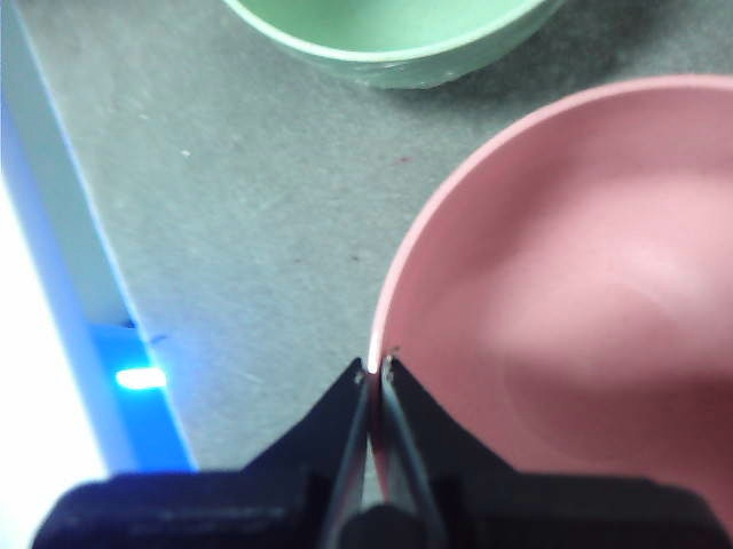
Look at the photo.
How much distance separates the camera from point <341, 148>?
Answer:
approx. 23.2 cm
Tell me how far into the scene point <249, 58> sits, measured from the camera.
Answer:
approx. 24.3 cm
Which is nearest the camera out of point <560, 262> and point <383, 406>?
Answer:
point <383, 406>
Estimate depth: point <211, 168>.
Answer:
approx. 24.3 cm
